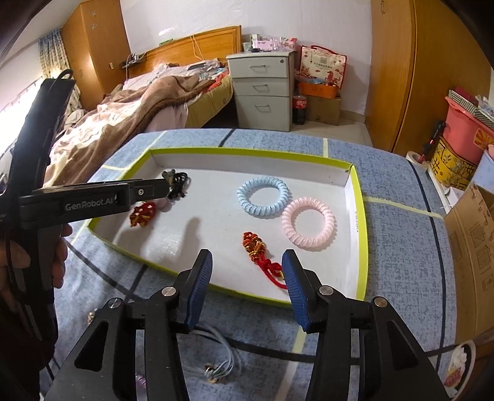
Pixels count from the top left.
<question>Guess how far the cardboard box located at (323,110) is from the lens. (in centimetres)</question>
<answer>122.6 centimetres</answer>
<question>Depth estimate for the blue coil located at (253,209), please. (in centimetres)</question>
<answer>18.4 centimetres</answer>
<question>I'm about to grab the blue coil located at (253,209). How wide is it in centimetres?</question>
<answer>5.2 centimetres</answer>
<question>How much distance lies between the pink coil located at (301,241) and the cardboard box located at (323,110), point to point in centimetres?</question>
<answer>142.3 centimetres</answer>
